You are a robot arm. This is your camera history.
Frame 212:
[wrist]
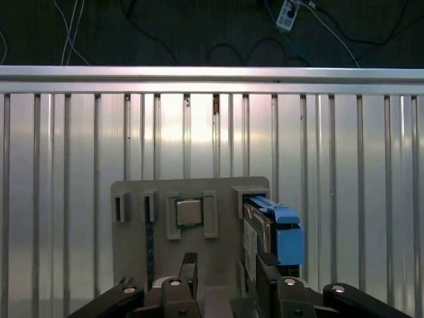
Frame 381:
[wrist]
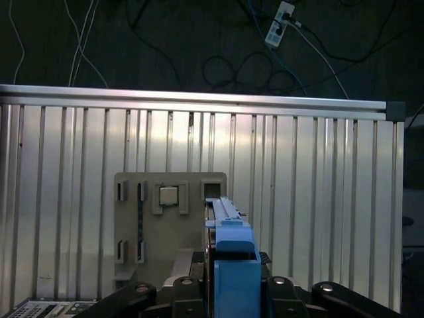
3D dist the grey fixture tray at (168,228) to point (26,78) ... 134.8cm
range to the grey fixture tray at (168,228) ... 48.5cm
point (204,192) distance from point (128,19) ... 126.6cm
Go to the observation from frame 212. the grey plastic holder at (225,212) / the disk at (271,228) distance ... 14.9cm
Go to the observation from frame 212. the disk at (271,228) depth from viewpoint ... 19.8cm
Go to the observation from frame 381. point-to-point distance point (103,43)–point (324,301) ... 153.2cm
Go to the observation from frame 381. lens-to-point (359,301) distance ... 10.4cm
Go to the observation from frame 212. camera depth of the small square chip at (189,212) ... 33.4cm
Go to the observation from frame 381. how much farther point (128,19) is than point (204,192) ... 89.2cm
